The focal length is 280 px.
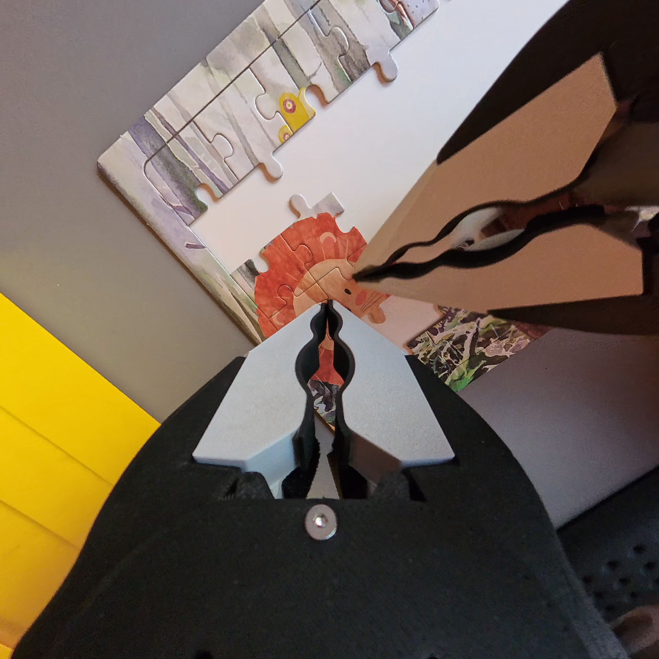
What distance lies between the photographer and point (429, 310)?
16.2cm

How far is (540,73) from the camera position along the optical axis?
7.0 cm

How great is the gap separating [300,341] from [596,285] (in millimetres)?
95

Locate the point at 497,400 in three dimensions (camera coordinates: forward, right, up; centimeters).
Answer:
(18.2, 11.1, -4.6)

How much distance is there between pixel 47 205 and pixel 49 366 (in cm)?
7.7

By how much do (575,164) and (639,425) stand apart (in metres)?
0.227

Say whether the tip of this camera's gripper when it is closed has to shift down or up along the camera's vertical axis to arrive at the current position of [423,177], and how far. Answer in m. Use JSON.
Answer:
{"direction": "up", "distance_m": 0.040}

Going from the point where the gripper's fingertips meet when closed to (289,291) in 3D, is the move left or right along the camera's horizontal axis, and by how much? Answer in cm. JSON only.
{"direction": "left", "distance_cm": 2.2}

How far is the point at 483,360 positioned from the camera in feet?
0.569

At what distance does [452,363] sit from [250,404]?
137 millimetres

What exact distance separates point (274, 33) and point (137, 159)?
8.3 centimetres

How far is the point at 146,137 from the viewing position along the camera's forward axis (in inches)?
5.05

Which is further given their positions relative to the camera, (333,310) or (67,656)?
(333,310)

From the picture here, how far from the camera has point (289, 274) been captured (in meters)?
0.150

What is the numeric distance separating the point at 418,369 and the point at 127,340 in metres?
0.156

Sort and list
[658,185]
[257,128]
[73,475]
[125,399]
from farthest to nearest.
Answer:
[125,399] > [257,128] > [73,475] > [658,185]

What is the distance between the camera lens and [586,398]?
0.187 metres

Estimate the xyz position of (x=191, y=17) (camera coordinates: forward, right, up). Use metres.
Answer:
(0.117, -0.059, 0.132)

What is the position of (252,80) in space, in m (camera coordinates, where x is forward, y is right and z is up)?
(0.125, -0.035, 0.112)

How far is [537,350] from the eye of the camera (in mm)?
174

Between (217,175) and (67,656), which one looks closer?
(67,656)

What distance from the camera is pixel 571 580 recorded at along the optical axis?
0.151 ft

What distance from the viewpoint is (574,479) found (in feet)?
0.677

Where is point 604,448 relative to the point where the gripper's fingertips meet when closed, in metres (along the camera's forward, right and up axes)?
(0.047, 0.200, -0.100)

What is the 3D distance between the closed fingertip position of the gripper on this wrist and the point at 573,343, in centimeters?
15.7

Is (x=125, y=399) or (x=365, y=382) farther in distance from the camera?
(x=125, y=399)

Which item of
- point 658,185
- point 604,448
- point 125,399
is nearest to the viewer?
point 658,185
